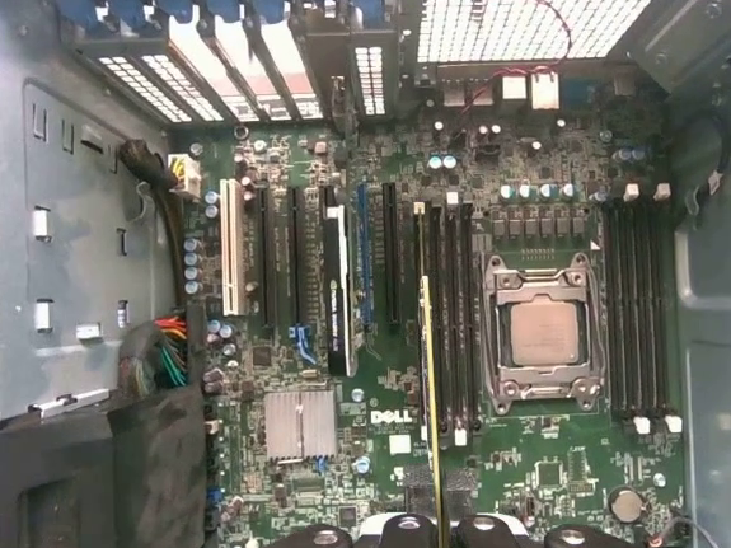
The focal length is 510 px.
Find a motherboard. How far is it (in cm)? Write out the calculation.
Location: (515, 229)
Edges: (207, 340), (673, 309)
Size in the image = √((673 - 207)² + (340 - 309)²) = 467 px
Actual size ≈ 30.3 cm
Depth = focal length × actual size / size in the image = 510 × 30.3 / 467 = 33.1 cm
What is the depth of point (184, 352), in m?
0.307
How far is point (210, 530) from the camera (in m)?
0.318
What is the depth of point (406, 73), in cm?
30.6
